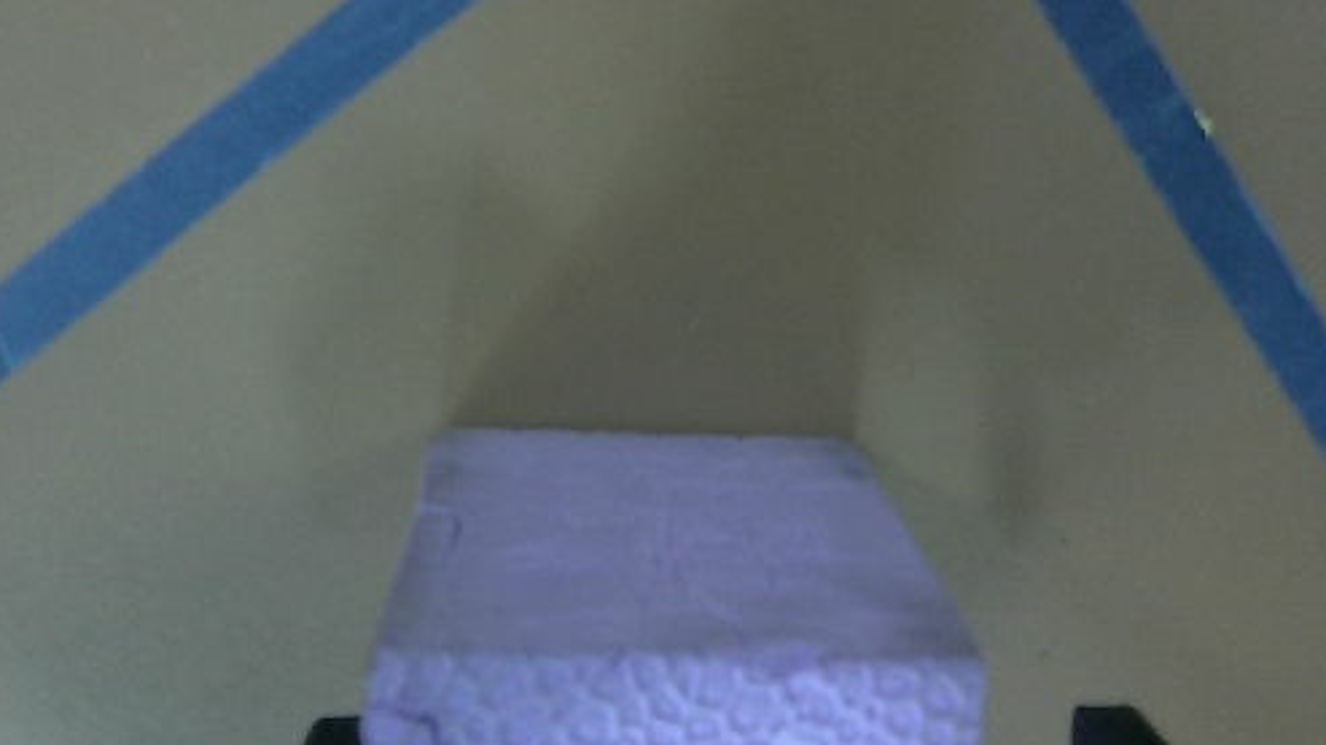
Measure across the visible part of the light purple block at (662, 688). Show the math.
Physical size ≈ 5.8 cm
Edge pixels: (372, 688), (983, 688)
Apparent size = 983 - 372 = 611 px
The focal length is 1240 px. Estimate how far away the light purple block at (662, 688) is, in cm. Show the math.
Depth = focal length × physical size / apparent size = 1240 × 5.8 / 611 = 11.8 cm
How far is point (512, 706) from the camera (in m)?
0.117
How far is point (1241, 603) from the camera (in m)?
0.188
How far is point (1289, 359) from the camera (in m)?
0.178
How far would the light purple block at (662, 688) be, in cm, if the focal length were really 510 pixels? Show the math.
Depth = focal length × physical size / apparent size = 510 × 5.8 / 611 = 4.8 cm
